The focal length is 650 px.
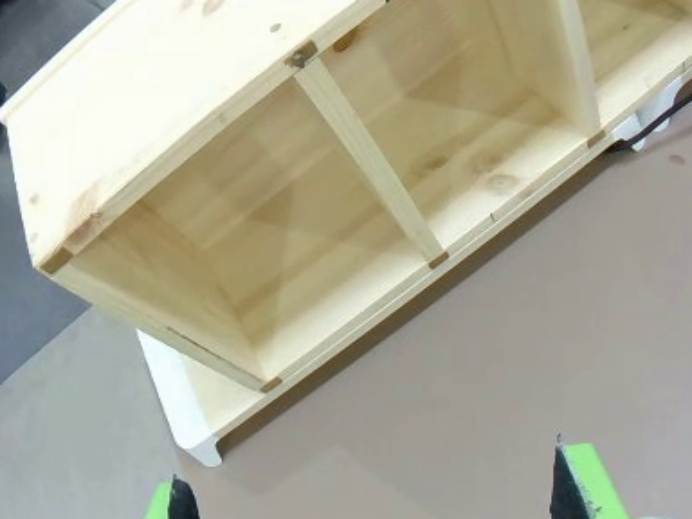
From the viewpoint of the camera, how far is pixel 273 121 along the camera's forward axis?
620mm

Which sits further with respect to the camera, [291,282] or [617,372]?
[291,282]

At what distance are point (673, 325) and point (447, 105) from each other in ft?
0.988

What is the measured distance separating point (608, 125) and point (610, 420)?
26.4cm

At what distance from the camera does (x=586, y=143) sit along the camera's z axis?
1.842 ft

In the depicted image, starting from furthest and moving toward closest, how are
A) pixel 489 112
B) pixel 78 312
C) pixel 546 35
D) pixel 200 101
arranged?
pixel 78 312, pixel 489 112, pixel 546 35, pixel 200 101

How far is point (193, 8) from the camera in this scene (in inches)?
17.28

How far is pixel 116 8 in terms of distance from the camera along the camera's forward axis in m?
0.503

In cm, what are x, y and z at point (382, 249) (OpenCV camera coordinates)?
(3.4, -0.9, 60.1)

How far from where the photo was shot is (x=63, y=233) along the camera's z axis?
15.23 inches

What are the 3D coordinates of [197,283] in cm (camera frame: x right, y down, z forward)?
(-13.6, 2.2, 58.9)

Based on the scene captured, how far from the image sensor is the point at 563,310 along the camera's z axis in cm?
57.2

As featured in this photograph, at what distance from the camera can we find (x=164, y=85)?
40.8 centimetres

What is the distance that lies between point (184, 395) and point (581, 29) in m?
0.504

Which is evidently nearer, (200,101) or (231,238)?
(200,101)

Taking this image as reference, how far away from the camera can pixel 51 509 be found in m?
1.715

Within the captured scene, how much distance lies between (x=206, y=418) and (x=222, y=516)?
0.102m

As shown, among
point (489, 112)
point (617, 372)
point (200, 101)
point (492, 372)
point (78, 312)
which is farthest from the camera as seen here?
point (78, 312)

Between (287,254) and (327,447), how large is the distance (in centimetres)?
19.1

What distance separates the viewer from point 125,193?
382 millimetres

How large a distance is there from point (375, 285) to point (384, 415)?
0.403 ft

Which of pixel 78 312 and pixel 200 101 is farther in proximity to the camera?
pixel 78 312

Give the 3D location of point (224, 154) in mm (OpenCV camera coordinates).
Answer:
(-117, -103, 622)
